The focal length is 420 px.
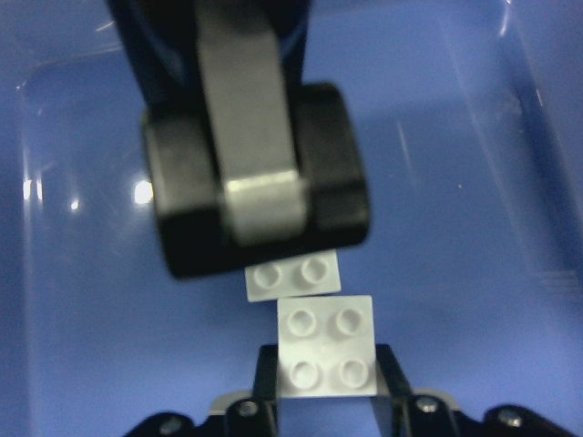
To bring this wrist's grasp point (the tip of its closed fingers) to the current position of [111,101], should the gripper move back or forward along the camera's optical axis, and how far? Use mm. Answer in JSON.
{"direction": "forward", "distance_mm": 22}

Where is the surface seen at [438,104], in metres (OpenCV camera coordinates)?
(0.060, -0.047, 0.174)

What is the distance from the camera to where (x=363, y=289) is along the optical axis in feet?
0.529

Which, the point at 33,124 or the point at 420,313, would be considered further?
the point at 33,124

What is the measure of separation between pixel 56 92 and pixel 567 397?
0.237 m

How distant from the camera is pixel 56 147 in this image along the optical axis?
18.0 centimetres

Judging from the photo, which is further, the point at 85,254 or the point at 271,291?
the point at 85,254

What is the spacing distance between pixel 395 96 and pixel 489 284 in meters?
0.084

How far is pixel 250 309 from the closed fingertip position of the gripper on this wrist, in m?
0.036

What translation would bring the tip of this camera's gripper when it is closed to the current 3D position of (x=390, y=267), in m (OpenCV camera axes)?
(0.025, -0.039, 0.002)

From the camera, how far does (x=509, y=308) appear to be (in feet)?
0.516

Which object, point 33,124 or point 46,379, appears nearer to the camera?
point 46,379

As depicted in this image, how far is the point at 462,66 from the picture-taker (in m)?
0.177

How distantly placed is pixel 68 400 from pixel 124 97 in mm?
123

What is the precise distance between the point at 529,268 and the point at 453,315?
0.113 feet

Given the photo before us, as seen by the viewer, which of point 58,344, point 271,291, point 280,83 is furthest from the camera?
point 58,344

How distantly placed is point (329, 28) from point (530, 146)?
0.097 metres

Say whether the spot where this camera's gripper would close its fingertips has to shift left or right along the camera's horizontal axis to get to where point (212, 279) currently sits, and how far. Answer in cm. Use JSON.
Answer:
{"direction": "left", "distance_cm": 4.3}

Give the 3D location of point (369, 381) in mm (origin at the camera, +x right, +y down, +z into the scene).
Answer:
(25, 53, 139)

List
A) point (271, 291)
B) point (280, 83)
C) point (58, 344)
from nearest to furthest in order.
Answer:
1. point (280, 83)
2. point (271, 291)
3. point (58, 344)

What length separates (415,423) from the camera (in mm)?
105

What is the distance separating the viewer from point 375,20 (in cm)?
18.3

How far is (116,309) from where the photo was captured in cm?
16.5

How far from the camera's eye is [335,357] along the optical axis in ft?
0.461

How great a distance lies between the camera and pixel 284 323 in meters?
0.142

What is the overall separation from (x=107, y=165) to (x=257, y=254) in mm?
146

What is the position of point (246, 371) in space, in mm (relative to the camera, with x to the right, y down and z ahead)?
(-17, 57, 158)
